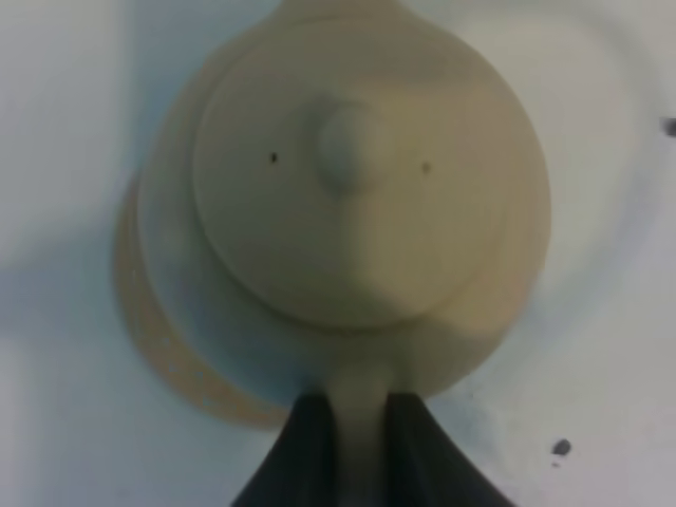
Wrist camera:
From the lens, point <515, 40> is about 20.1cm away.
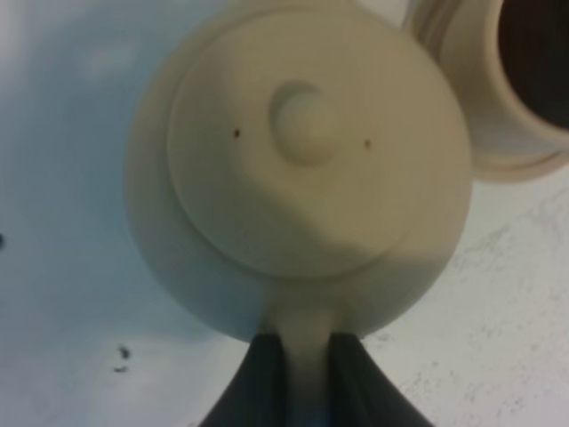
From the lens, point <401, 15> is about 15.0cm away.
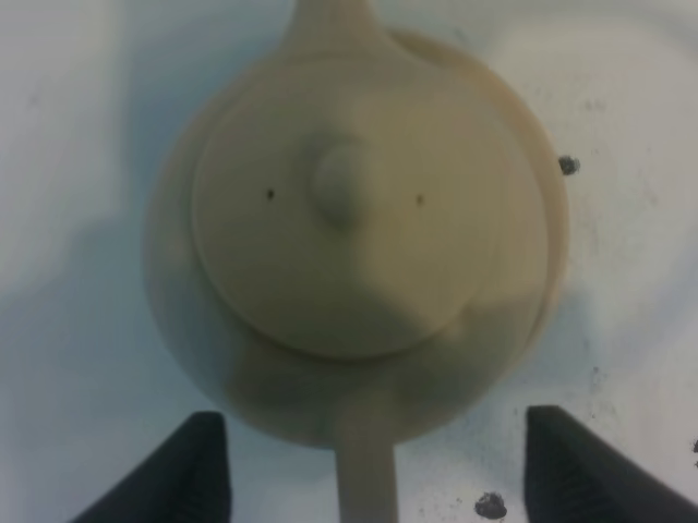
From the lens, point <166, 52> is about 16.9cm away.
